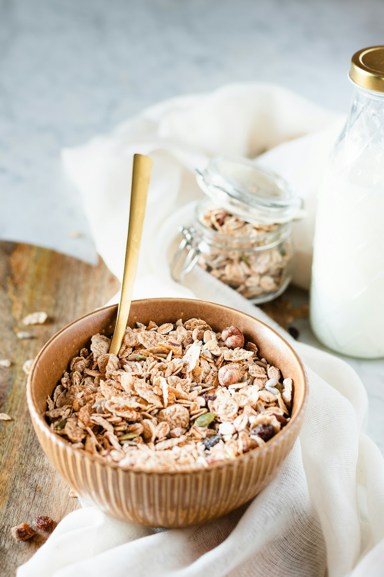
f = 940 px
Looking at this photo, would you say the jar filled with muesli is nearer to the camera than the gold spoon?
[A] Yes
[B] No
B

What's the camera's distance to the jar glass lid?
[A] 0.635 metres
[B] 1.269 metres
A

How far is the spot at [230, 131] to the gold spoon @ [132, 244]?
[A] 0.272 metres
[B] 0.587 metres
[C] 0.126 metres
A

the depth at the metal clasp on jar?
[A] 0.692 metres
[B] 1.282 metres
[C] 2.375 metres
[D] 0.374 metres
A

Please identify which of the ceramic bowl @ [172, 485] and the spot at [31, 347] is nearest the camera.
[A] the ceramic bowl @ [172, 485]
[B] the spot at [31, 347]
A

